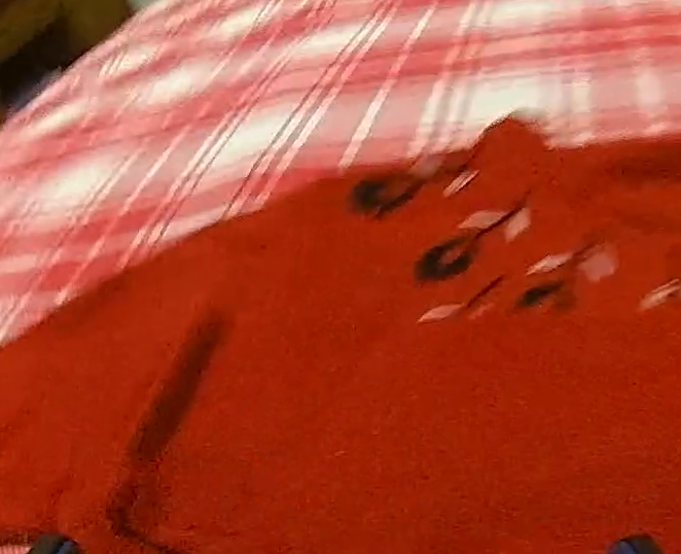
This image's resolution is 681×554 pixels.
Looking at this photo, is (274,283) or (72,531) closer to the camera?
(72,531)

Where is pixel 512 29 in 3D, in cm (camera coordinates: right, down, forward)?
(11.8, -17.5, 40.8)

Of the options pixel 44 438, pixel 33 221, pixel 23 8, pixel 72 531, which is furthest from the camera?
pixel 23 8

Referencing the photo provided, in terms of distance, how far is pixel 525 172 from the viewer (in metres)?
0.254

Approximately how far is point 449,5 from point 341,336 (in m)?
0.365

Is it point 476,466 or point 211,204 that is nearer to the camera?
point 476,466

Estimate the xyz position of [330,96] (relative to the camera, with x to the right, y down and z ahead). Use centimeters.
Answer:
(-0.6, -11.8, 40.3)

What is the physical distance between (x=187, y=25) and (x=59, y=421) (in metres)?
0.633

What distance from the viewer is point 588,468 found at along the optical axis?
15.3 centimetres

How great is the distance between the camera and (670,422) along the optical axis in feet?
0.499

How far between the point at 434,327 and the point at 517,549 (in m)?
0.088

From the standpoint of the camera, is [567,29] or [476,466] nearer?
[476,466]

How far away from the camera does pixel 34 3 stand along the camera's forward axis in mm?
1732

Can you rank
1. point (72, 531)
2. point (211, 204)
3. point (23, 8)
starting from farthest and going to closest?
point (23, 8)
point (211, 204)
point (72, 531)

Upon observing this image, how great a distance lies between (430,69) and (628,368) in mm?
270

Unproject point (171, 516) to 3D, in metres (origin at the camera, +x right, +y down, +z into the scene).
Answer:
(-0.054, 0.075, 0.186)

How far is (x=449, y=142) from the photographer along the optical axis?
1.023 feet

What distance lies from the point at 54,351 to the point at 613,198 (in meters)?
0.262

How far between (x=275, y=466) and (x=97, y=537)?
0.065 m

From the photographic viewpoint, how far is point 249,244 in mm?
288

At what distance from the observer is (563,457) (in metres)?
0.159

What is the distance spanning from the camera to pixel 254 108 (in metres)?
0.431

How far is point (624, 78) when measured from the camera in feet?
1.019
